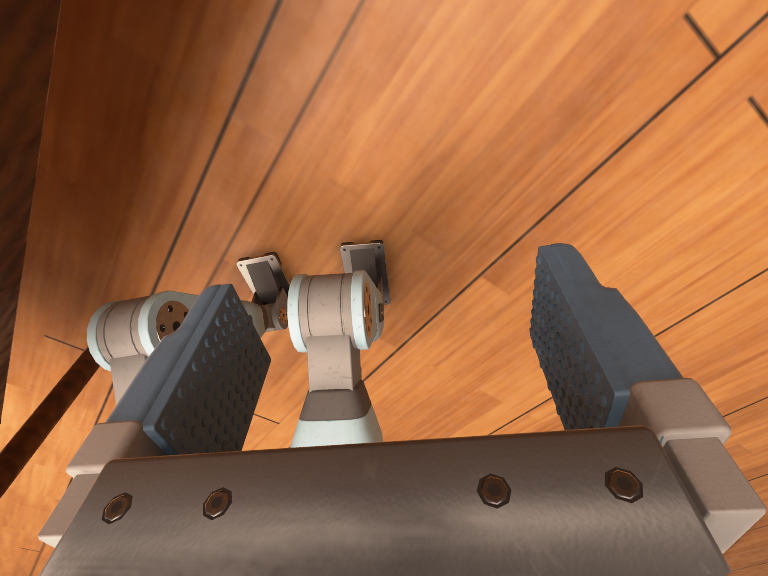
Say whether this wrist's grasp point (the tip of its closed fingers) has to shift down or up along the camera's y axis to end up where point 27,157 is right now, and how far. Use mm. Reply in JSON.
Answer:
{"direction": "up", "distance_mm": 122}

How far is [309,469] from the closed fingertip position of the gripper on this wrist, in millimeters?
72

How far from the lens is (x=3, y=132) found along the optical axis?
0.298 meters

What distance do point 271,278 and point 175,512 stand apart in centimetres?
111.7

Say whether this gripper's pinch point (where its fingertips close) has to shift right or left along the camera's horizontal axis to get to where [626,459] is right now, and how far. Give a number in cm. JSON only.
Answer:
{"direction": "right", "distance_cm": 3.4}

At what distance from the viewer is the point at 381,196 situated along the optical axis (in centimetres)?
100.9

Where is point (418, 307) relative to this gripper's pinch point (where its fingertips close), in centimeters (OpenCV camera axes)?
(11.0, 5.5, 111.7)

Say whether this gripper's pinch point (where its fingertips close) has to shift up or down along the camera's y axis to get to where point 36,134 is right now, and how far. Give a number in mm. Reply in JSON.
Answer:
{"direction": "up", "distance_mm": 140}

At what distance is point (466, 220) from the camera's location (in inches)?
41.22

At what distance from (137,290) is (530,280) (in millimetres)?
1223

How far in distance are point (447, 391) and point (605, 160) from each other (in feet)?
3.162

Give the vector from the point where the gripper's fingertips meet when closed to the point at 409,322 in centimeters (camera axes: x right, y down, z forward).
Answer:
(8.4, 10.7, 115.9)

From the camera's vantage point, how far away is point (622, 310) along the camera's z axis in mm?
88

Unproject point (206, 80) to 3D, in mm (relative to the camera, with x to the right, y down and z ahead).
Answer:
(-387, -452, 847)

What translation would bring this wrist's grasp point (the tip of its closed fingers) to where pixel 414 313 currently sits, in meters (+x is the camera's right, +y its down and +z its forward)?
(0.098, 0.076, 1.133)

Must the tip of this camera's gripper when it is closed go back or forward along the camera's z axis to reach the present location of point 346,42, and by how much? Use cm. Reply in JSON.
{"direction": "forward", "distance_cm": 66.5}

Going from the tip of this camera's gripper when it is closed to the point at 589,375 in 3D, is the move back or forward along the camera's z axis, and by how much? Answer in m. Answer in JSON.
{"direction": "back", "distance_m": 0.046}

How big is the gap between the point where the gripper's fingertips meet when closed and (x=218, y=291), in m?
0.054

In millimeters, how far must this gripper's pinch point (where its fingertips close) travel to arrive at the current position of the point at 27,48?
343

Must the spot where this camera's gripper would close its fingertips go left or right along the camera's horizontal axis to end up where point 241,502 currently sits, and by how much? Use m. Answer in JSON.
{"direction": "left", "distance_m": 0.024}
